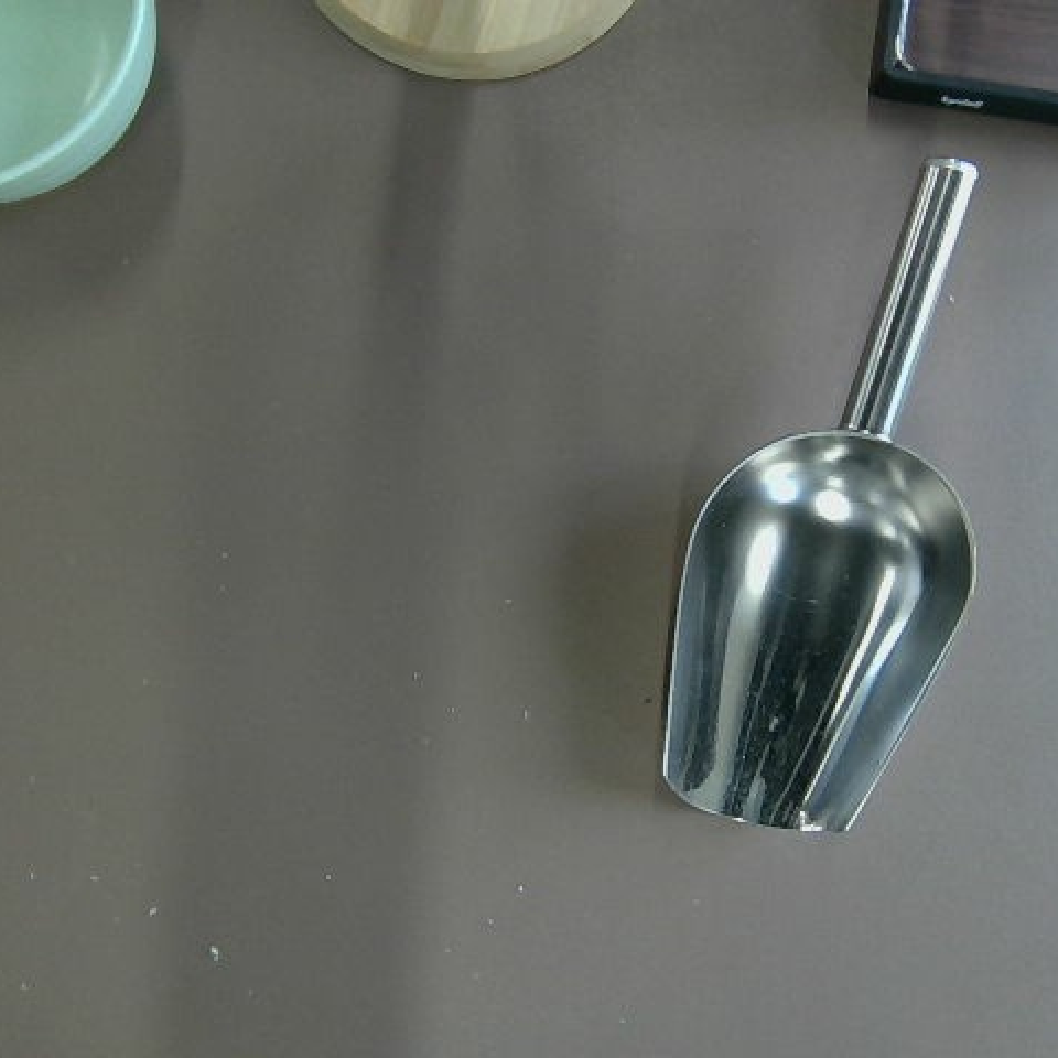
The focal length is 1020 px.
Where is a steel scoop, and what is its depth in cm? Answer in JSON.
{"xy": [832, 552], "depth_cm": 36.0}
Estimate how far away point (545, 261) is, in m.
0.385
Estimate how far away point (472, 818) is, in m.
0.376
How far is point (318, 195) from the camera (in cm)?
38.3
